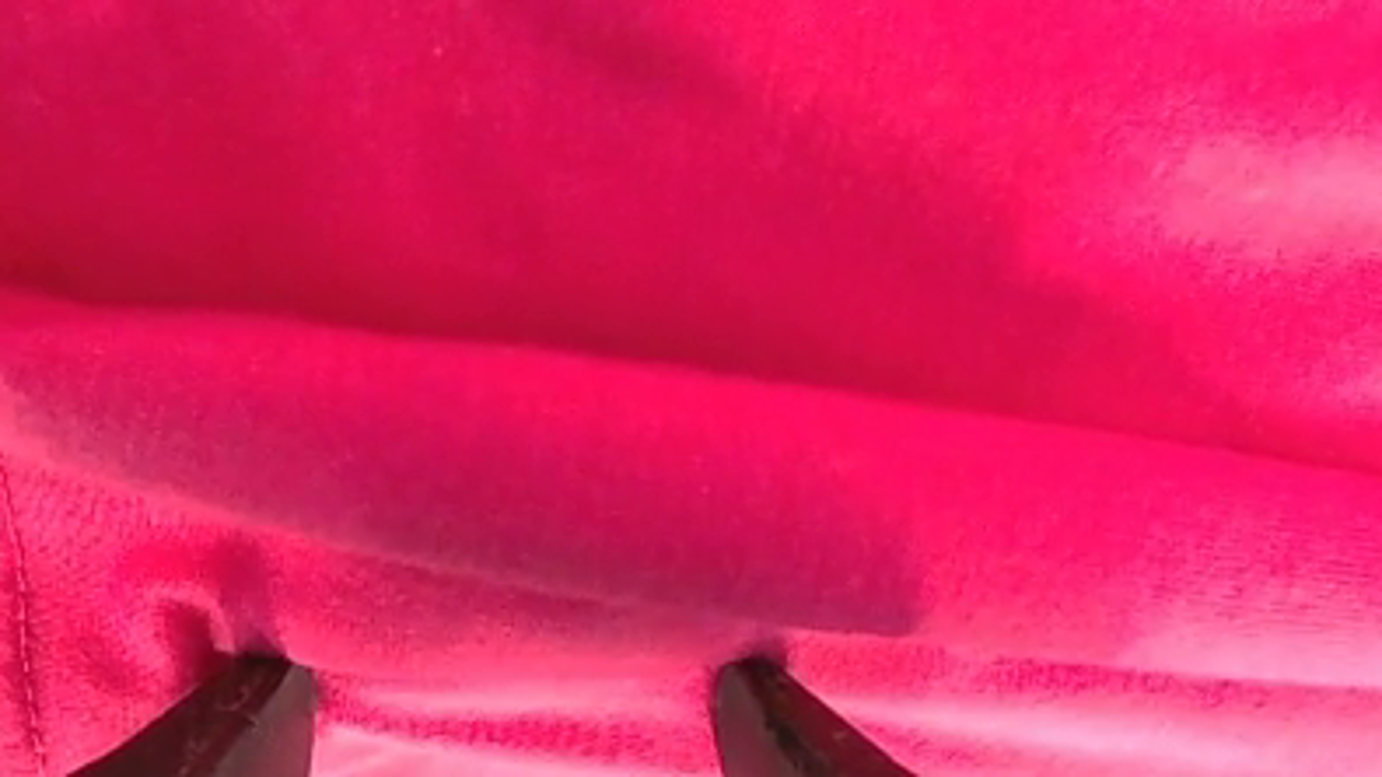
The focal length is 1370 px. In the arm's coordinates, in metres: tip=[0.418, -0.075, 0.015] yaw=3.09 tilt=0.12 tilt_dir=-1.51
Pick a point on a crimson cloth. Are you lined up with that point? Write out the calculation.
Crimson cloth: at (516, 190)
Spot straight below the gripper: (516, 686)
Error right in the image ≈ 0.000 m
Error up in the image ≈ 0.061 m
Image right, in the arm's axes = (cos(yaw), sin(yaw)) = (cos(3.09), sin(3.09)) = (-0.999, 0.052)
Image up, in the arm's axes = (-sin(yaw), cos(yaw)) = (-0.052, -0.999)
Move = error right × image right + error up × image up = 0.000 × (-0.999, 0.052) + 0.061 × (-0.052, -0.999) = (-0.003, -0.061) m
New position = tip + move = (0.418, -0.075) + (-0.003, -0.061) = (0.415, -0.136) m
Length of the move = √((-0.003)² + (-0.061)²) = 0.061 m
Lined up (within 0.02 m)? 0.061 ≥ 0.02, so no
